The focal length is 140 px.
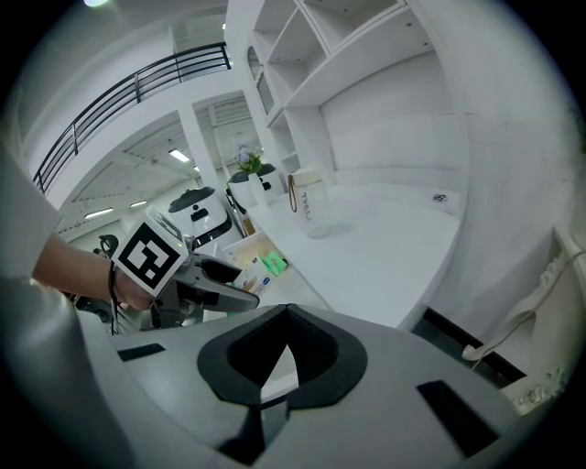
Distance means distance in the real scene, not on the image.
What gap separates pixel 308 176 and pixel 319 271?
18.5cm

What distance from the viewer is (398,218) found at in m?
0.297

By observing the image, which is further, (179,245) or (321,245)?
(321,245)

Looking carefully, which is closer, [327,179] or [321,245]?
[321,245]

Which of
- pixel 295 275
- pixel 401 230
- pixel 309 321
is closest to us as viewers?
pixel 309 321

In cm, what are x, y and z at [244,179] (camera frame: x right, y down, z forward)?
(-46.1, -54.0, 125.2)

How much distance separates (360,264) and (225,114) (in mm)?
3478

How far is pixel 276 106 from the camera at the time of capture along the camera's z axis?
2.034 feet

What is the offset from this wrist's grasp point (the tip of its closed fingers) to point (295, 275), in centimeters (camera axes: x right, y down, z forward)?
(1.9, 7.5, 31.9)

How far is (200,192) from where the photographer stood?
1150 mm

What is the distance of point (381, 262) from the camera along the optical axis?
20.6 centimetres

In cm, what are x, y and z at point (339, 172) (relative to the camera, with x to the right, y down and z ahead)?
(30.5, -39.7, 81.5)

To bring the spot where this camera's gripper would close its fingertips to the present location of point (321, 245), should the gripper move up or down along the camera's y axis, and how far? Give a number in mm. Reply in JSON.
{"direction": "up", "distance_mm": 28}

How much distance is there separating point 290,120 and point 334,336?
0.893 metres

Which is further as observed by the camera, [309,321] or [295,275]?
[295,275]

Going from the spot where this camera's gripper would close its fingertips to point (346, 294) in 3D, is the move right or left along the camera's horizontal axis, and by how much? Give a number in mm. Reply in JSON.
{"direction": "right", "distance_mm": 85}

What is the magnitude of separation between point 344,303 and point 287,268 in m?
0.307

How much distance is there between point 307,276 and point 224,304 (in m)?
0.139

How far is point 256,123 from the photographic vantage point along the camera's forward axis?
159.0 centimetres

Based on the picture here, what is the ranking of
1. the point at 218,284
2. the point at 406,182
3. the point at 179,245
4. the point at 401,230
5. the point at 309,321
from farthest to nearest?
the point at 406,182, the point at 401,230, the point at 218,284, the point at 179,245, the point at 309,321

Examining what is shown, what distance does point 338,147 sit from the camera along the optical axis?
0.741 m

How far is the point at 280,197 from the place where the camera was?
963 mm

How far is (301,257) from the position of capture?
0.287 m

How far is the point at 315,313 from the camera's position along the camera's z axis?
3.45 inches

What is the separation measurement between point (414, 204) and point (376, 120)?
454 mm

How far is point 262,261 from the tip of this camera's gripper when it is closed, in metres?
0.130

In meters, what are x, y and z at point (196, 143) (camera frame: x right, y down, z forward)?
(-1.298, -1.249, 1.467)
